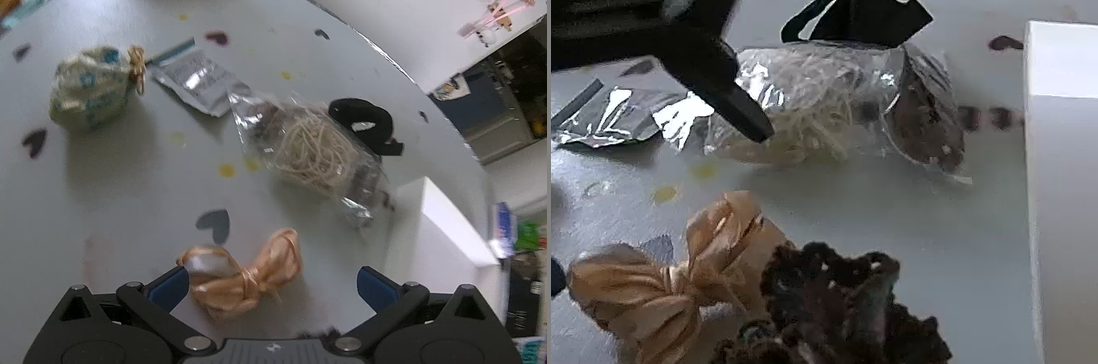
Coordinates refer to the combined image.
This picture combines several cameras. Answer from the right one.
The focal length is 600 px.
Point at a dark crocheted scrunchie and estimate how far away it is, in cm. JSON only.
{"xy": [843, 325], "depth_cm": 13.5}
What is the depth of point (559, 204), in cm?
33.8
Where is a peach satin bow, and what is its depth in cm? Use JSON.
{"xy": [674, 284], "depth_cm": 24.0}
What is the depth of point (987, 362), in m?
0.23
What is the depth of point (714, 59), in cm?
16.4
